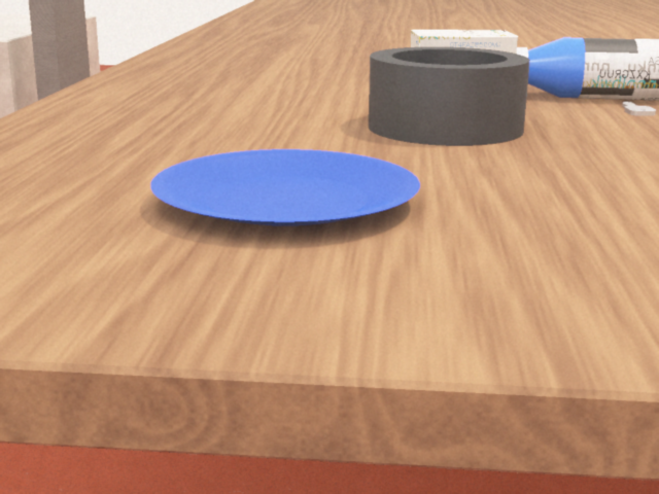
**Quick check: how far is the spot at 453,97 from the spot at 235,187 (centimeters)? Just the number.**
16.8

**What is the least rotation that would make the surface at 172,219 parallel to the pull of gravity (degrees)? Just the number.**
90

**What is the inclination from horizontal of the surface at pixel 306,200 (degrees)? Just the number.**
0

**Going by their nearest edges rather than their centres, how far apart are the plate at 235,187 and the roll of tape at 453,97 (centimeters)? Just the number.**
8.7

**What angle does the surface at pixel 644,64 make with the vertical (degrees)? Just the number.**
18

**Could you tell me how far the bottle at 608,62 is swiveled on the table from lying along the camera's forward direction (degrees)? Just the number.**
85

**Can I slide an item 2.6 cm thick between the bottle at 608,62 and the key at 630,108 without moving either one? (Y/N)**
N

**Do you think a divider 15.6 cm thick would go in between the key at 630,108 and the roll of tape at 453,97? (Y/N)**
N

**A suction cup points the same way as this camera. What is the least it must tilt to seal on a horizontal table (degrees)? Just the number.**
70

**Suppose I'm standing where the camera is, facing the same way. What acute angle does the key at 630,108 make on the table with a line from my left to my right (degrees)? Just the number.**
87

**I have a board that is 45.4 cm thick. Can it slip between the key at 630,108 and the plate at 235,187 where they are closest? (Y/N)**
N

